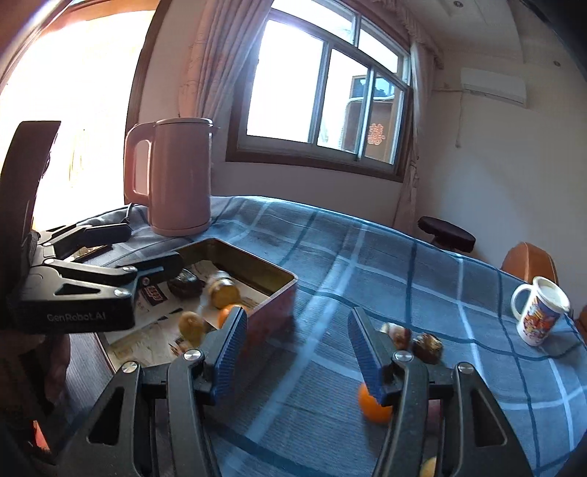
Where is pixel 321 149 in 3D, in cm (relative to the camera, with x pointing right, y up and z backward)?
(17.9, 73.3, -147.0)

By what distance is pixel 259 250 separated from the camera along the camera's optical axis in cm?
38.4

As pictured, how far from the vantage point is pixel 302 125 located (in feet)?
4.449

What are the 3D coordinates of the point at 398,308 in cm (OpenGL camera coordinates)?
(14.4, -7.8, -28.6)

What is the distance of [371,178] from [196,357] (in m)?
2.012

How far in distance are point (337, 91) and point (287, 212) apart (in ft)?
4.928

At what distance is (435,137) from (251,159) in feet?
6.864

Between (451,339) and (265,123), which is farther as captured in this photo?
(265,123)

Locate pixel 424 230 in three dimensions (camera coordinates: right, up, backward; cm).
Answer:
(117.2, 20.2, -181.6)

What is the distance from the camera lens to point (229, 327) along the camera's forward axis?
9.1 cm

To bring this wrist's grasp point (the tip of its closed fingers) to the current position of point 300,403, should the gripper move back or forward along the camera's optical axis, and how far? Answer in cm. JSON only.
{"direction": "forward", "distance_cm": 2.1}

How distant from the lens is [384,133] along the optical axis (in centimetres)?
188.8

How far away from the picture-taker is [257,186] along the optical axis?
4.161 feet

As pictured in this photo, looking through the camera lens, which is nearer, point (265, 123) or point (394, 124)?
point (265, 123)

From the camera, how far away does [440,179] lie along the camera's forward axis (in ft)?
6.583

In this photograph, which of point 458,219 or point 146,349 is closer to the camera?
point 146,349

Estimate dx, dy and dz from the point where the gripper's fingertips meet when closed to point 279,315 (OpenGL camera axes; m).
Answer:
(-0.017, -0.026, -0.090)

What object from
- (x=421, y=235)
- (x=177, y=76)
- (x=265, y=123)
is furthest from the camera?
(x=421, y=235)

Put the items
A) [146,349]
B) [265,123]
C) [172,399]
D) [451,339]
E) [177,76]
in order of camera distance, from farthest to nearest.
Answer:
[265,123]
[177,76]
[451,339]
[146,349]
[172,399]

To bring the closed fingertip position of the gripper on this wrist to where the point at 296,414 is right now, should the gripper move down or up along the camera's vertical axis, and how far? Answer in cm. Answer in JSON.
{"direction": "down", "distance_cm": 8.7}

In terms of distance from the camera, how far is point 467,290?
0.315 metres

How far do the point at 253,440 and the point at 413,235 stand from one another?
99.06 inches

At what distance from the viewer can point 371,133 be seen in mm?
1782

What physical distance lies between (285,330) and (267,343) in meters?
0.029

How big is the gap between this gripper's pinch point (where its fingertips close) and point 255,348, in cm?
9.5

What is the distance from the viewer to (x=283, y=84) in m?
1.130

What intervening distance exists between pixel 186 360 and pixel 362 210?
2008mm
